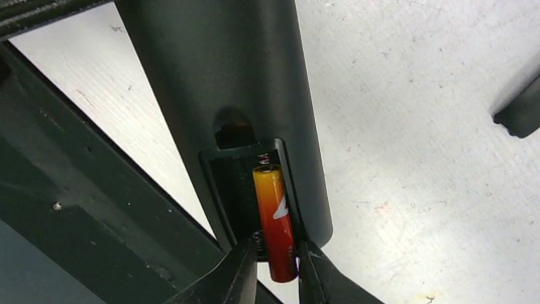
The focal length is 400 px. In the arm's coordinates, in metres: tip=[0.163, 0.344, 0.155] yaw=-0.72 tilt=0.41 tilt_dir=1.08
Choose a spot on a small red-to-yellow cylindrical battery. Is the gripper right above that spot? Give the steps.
Small red-to-yellow cylindrical battery: at (268, 177)
Going straight down, the gripper lands at: (275, 245)
Gap right in the image ≈ -0.001 m
Gap up in the image ≈ 0.032 m
Image right, in the arm's axes = (cos(yaw), sin(yaw)) = (cos(-0.72), sin(-0.72)) = (0.752, -0.659)
Image up, in the arm's axes = (-sin(yaw), cos(yaw)) = (0.659, 0.752)
Move = gap right × image right + gap up × image up = -0.001 × (0.752, -0.659) + 0.032 × (0.659, 0.752) = (0.020, 0.025) m
New position = tip + move = (0.163, 0.344) + (0.020, 0.025) = (0.183, 0.369) m
Distance to move = √(0.020² + 0.025²) = 0.032 m
Lined up (within 0.02 m)? 0.032 ≥ 0.02, so no
